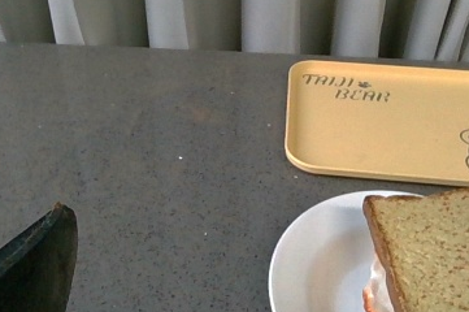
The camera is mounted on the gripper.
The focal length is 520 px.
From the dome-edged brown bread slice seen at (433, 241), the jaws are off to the left as seen in the photo.
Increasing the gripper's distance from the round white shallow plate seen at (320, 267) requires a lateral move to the left.
